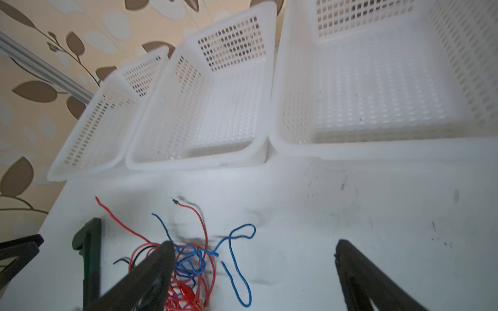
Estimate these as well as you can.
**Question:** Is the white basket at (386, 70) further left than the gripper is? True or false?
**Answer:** false

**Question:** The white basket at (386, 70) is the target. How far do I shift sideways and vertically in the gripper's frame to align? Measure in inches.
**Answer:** The sideways and vertical offset from the gripper's axis to the white basket at (386, 70) is 9.1 inches to the right and 2.7 inches up.

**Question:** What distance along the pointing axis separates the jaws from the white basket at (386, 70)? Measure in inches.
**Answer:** In the gripper's forward direction, the gap from the tips to the white basket at (386, 70) measures 10.3 inches.

